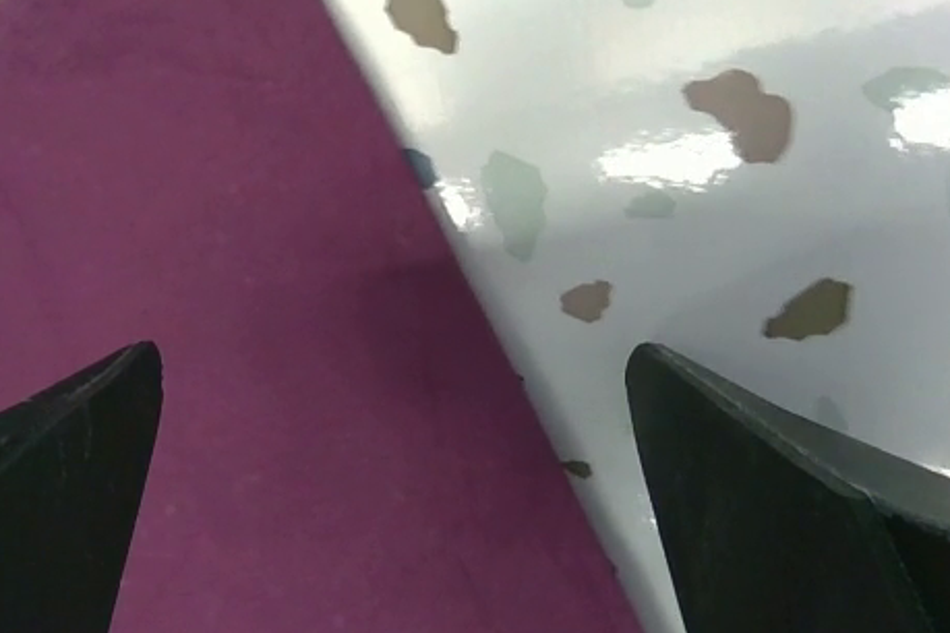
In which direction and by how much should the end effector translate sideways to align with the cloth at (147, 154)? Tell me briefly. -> Roughly 5.8 cm left for the cloth.
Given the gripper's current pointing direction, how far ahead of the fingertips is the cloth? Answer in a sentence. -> I'd say 6.0 cm.
